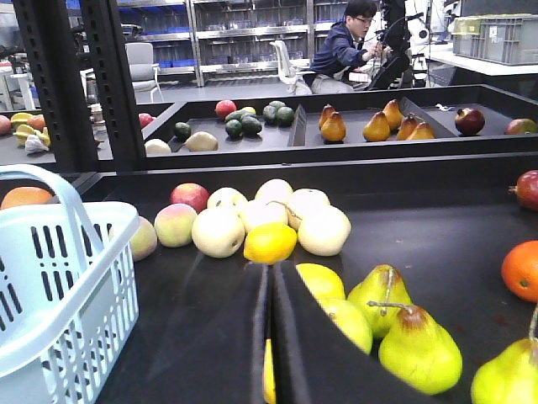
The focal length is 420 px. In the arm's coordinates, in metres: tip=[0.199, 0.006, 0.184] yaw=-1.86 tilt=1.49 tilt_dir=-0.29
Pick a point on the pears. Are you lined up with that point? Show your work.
Pears: pixel (416, 348)
Spot straight below the gripper: below the image
Error right in the image ≈ 0.137 m
Error up in the image ≈ 0.190 m
Image right, in the arm's axes = (cos(yaw), sin(yaw)) = (cos(-1.86), sin(-1.86)) = (-0.285, -0.958)
Image up, in the arm's axes = (-sin(yaw), cos(yaw)) = (0.958, -0.285)
Move = error right × image right + error up × image up = 0.137 × (-0.285, -0.958) + 0.190 × (0.958, -0.285) = (0.143, -0.185) m
Goal = tip + move = (0.199, 0.006) + (0.143, -0.185) = (0.342, -0.179) m
Length of the move = √(0.143² + (-0.185)²) = 0.234 m
Lined up (within 0.02 m)? 0.234 ≥ 0.02, so no
